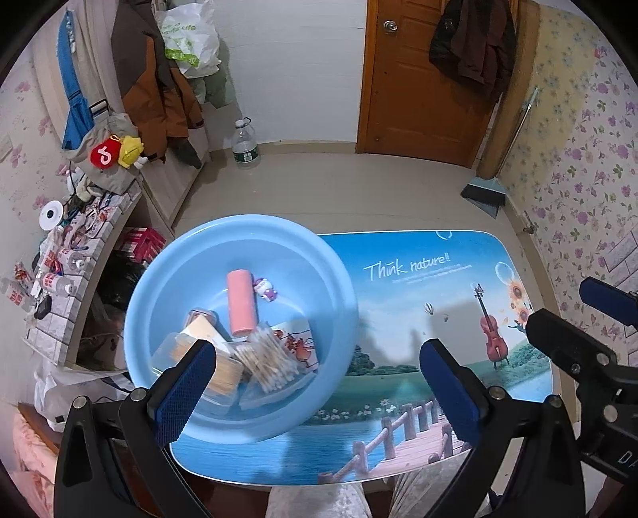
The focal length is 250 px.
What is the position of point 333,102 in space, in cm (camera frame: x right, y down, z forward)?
(9.0, -99.1, 119.9)

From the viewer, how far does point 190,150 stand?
1.04 meters

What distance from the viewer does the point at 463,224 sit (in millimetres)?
1173

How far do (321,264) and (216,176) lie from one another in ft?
4.68

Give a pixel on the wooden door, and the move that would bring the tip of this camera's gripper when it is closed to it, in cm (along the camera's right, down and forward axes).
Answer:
(422, 80), offset (59.9, -112.7, 86.8)

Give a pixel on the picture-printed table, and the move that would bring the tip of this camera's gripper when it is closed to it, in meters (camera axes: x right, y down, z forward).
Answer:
(438, 271), offset (0.193, -0.033, 0.230)

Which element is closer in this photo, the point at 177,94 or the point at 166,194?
the point at 177,94

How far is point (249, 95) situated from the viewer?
1130mm

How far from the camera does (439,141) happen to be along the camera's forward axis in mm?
1348

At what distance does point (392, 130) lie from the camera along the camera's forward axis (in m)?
1.33

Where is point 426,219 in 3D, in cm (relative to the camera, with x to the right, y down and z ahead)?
(56.7, -26.6, 118.2)

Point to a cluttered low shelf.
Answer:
(80,247)

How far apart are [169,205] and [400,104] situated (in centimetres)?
141.0

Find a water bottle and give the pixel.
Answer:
(244, 145)

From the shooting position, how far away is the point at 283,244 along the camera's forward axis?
0.30 metres

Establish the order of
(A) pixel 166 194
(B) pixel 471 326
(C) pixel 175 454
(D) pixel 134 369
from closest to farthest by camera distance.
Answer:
(D) pixel 134 369, (C) pixel 175 454, (B) pixel 471 326, (A) pixel 166 194

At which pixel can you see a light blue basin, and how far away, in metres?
(339, 279), 0.243 metres

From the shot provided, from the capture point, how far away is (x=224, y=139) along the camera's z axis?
54.32 inches

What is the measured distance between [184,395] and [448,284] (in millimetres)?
375

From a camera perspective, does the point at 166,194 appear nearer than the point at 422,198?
Yes

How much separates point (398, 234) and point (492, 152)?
148.5cm

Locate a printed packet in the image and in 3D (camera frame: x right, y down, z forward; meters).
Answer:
[299,342], at (-0.022, 0.085, 0.281)

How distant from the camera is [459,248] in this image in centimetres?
38.9
